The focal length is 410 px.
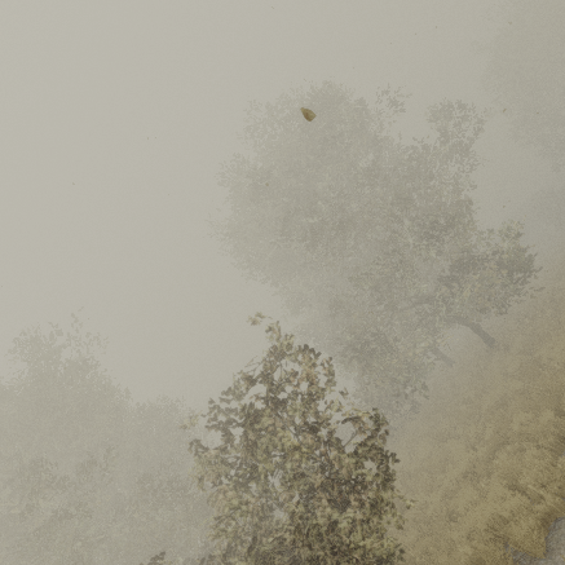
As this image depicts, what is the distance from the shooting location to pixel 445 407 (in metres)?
21.0

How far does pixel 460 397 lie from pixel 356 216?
29.7ft

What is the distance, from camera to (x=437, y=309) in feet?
67.8

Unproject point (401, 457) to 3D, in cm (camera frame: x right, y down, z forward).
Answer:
(493, 738, 1900)

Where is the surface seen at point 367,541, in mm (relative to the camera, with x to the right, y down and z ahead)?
(1442, 4542, 7893)

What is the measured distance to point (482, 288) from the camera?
1951cm

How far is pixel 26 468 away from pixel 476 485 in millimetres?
14737

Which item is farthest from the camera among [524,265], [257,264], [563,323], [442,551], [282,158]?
[257,264]

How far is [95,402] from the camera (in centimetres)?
1892

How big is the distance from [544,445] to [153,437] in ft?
63.9

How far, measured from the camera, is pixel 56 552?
13.1 metres

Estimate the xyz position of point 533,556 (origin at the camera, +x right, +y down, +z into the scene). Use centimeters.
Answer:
(375, 414, 710)

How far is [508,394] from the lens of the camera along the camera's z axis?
14775mm

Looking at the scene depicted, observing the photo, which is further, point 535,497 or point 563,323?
point 563,323

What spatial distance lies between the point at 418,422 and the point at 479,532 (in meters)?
14.1

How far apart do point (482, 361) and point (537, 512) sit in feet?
46.9

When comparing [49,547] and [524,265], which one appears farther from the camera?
[524,265]

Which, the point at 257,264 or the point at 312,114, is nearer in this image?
the point at 312,114

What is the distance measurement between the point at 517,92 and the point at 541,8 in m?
6.51

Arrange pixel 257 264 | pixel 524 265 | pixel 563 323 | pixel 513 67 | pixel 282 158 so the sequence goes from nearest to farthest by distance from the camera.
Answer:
pixel 563 323, pixel 524 265, pixel 282 158, pixel 257 264, pixel 513 67

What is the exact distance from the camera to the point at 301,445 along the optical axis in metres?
7.81

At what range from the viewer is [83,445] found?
19.1 m
